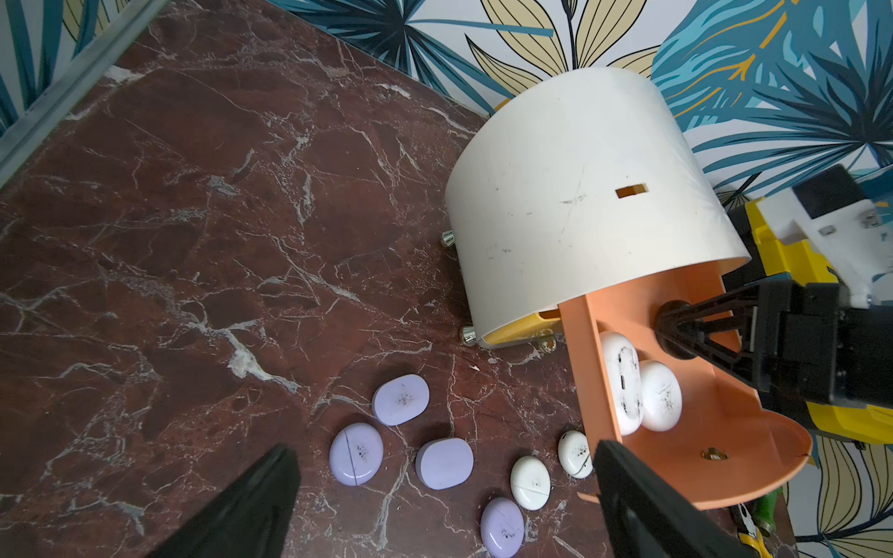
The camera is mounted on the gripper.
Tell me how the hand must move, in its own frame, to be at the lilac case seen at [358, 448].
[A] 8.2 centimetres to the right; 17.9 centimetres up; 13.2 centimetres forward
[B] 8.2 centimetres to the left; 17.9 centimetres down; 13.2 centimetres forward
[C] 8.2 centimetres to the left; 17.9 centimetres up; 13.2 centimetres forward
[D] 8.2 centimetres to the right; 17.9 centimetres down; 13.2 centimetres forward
[B] 8.2 centimetres to the left; 17.9 centimetres down; 13.2 centimetres forward
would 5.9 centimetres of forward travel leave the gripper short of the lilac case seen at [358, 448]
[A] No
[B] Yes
[B] Yes
